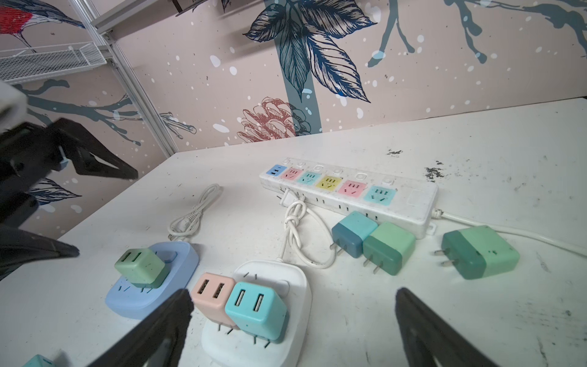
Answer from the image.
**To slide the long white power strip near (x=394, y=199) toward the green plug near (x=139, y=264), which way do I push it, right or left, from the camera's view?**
left

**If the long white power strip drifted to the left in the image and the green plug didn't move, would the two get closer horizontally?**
yes

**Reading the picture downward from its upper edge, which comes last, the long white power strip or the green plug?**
the green plug

